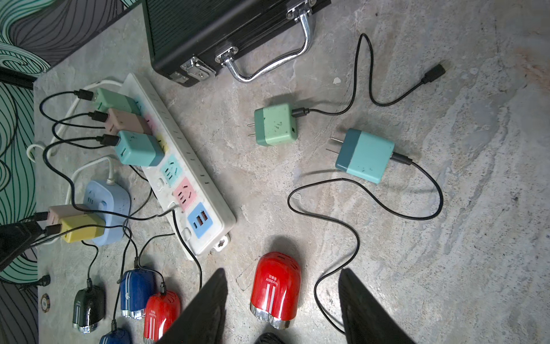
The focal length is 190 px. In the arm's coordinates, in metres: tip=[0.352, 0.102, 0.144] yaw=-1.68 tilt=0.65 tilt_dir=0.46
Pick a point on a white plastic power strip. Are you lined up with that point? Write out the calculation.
White plastic power strip: pixel (180, 181)
Spot straight below the gripper: (326, 225)
Offset right in the image ≈ -0.198 m
Offset up in the image ≈ 0.048 m
Image right, in the arm's axes = (cos(yaw), sin(yaw)) = (cos(-1.68), sin(-1.68)) = (-0.109, -0.994)
Image up, in the arm's axes = (-sin(yaw), cos(yaw)) = (0.994, -0.109)
Move = offset right · image right + offset up · image up = -0.198 · (-0.109, -0.994) + 0.048 · (0.994, -0.109) = (0.069, 0.192) m
New position = tip + move = (0.352, 0.102) + (0.069, 0.192) = (0.421, 0.294) m
Length of the move = √(0.069² + 0.192²) = 0.204 m
Lined up (within 0.02 m)? 0.204 ≥ 0.02, so no
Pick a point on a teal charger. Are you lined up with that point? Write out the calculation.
Teal charger: pixel (138, 149)
Spot straight below the gripper: (326, 225)
Offset right in the image ≈ -0.233 m
Offset up in the image ≈ 0.086 m
Image right, in the arm's axes = (cos(yaw), sin(yaw)) = (cos(-1.68), sin(-1.68)) = (-0.109, -0.994)
Image up, in the arm's axes = (-sin(yaw), cos(yaw)) = (0.994, -0.109)
Move = offset right · image right + offset up · image up = -0.233 · (-0.109, -0.994) + 0.086 · (0.994, -0.109) = (0.111, 0.222) m
New position = tip + move = (0.352, 0.102) + (0.111, 0.222) = (0.463, 0.324) m
Length of the move = √(0.111² + 0.222²) = 0.248 m
Lined up (within 0.02 m)? 0.248 ≥ 0.02, so no
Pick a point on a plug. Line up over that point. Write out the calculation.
Plug: pixel (365, 151)
Spot straight below the gripper: (326, 225)
Offset right in the image ≈ 0.042 m
Offset up in the image ≈ 0.075 m
Image right, in the arm's axes = (cos(yaw), sin(yaw)) = (cos(-1.68), sin(-1.68)) = (-0.109, -0.994)
Image up, in the arm's axes = (-sin(yaw), cos(yaw)) = (0.994, -0.109)
Move = offset right · image right + offset up · image up = 0.042 · (-0.109, -0.994) + 0.075 · (0.994, -0.109) = (0.070, -0.050) m
New position = tip + move = (0.352, 0.102) + (0.070, -0.050) = (0.422, 0.052) m
Length of the move = √(0.070² + (-0.050)²) = 0.086 m
Lined up before moving (within 0.02 m)? 0.086 ≥ 0.02, so no
